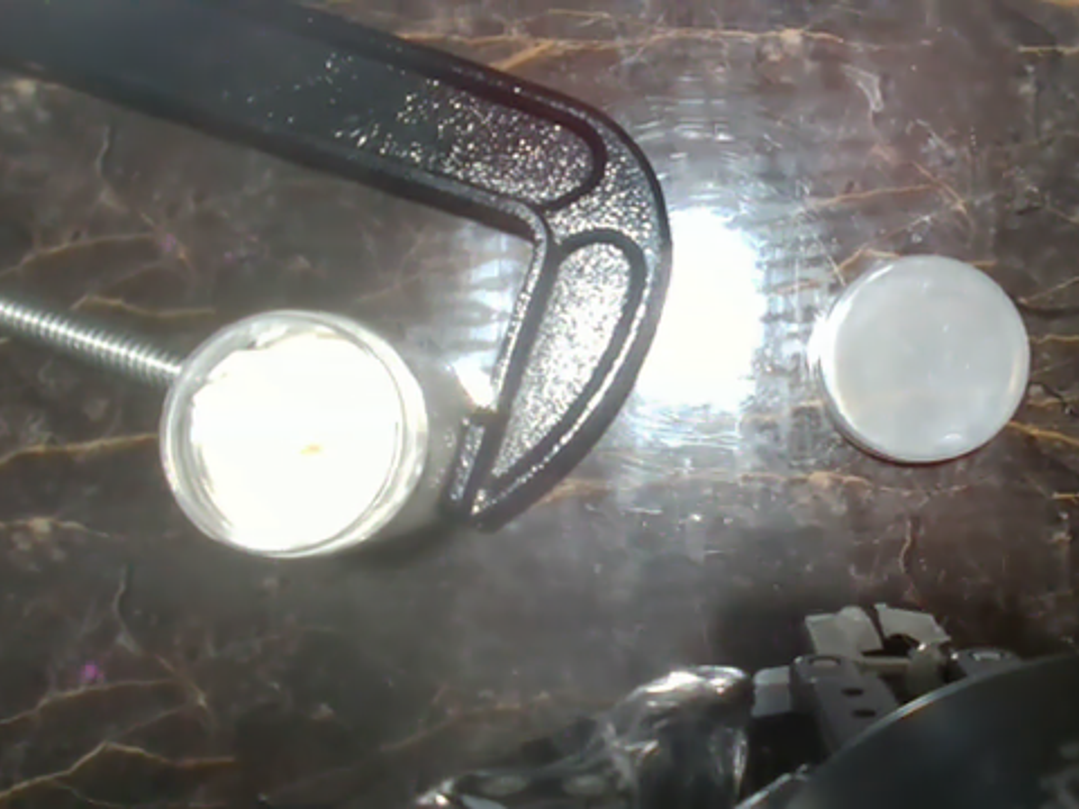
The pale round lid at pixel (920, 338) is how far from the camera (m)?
The depth is 0.314 meters.
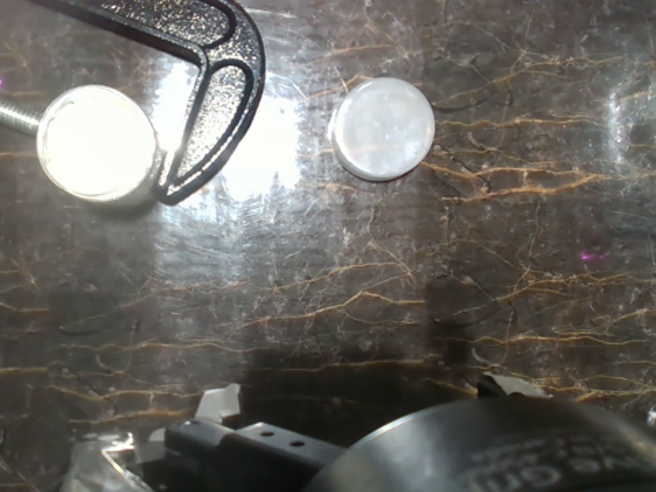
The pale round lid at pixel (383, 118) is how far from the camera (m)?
The depth is 0.401 meters.
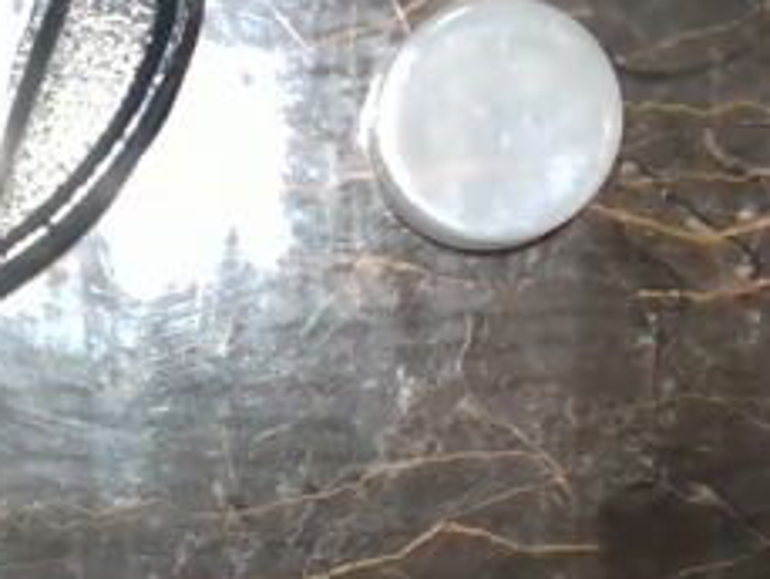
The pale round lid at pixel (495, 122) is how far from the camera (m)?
The depth is 0.402 meters.
